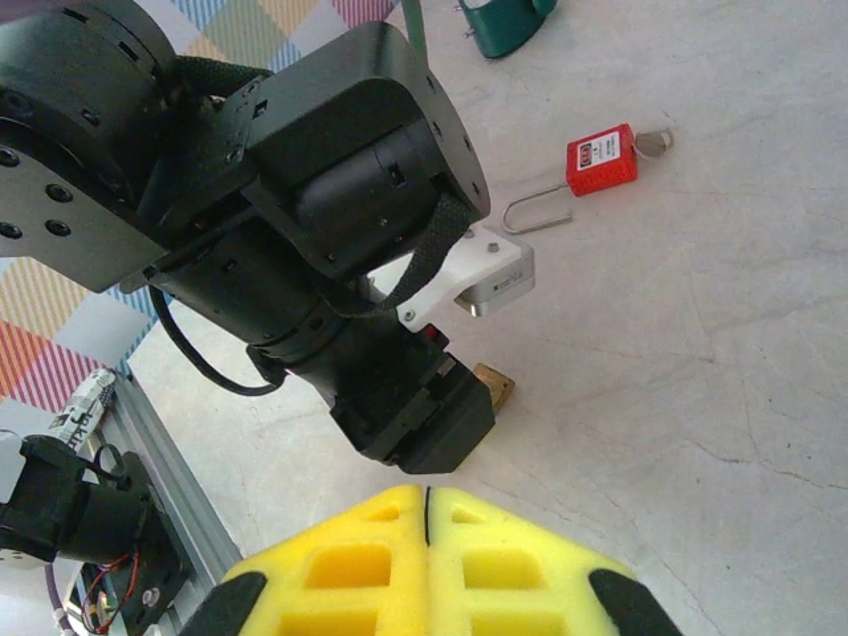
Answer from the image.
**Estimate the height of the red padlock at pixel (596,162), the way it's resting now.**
About 2.1 centimeters.

